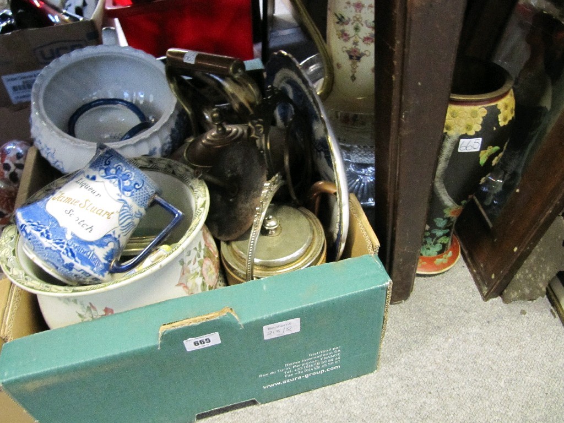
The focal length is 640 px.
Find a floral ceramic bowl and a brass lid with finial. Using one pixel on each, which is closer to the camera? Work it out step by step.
Floral ceramic bowl: pixel (106, 119), depth ≈ 99.2 cm
Brass lid with finial: pixel (213, 141), depth ≈ 79.6 cm
Compare the depths: 79.6 < 99.2
Answer: brass lid with finial
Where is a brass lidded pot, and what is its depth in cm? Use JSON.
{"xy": [275, 244], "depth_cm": 82.1}
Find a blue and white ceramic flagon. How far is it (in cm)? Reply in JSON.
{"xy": [91, 220], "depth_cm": 70.6}
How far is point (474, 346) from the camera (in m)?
0.925
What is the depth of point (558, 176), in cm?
79.4
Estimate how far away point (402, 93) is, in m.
0.675
